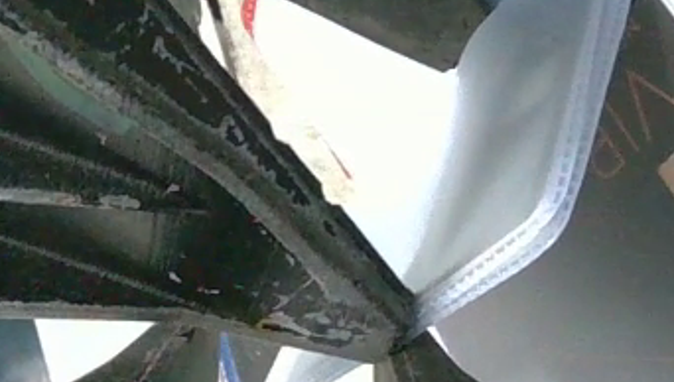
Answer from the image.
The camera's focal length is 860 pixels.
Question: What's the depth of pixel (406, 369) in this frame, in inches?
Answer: It's 4.2 inches away.

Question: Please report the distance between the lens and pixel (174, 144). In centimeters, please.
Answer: Around 8.4 centimeters.

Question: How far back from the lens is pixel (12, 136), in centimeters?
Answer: Depth: 9.2 centimeters.

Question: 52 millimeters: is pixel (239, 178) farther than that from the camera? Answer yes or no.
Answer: Yes.

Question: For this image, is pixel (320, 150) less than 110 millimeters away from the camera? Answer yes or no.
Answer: No.

